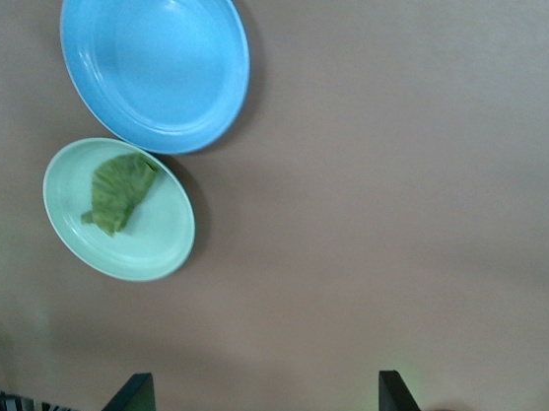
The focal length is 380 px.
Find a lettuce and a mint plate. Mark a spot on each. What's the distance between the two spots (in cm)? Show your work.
Lettuce: at (118, 192), depth ≈ 46.8 cm
Mint plate: at (168, 247), depth ≈ 51.0 cm
Difference across the image ≈ 8.4 cm
Depth difference = 51.0 - 46.8 = 4.2 cm
Total distance = sqrt(difference across the image^2 + depth difference^2) = sqrt(8.4^2 + 4.2^2) = 9.4 cm
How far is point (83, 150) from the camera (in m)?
0.453
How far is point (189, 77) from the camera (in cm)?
41.1
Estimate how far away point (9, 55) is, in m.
0.429
